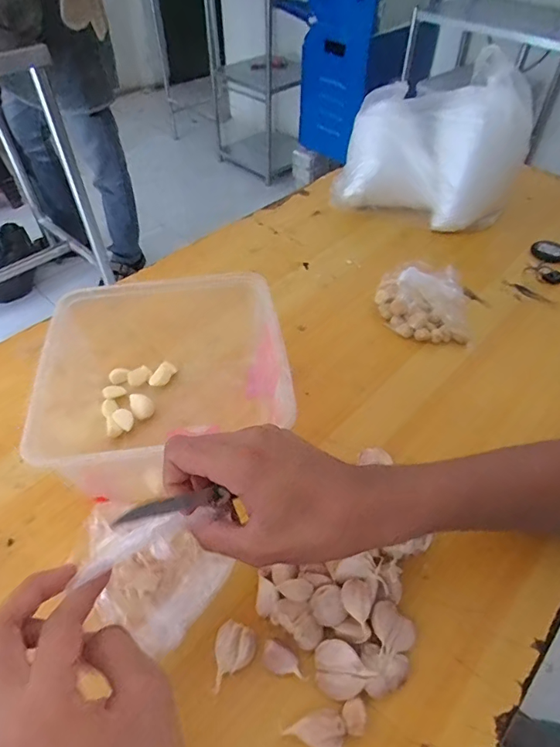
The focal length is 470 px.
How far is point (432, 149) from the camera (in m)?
0.595
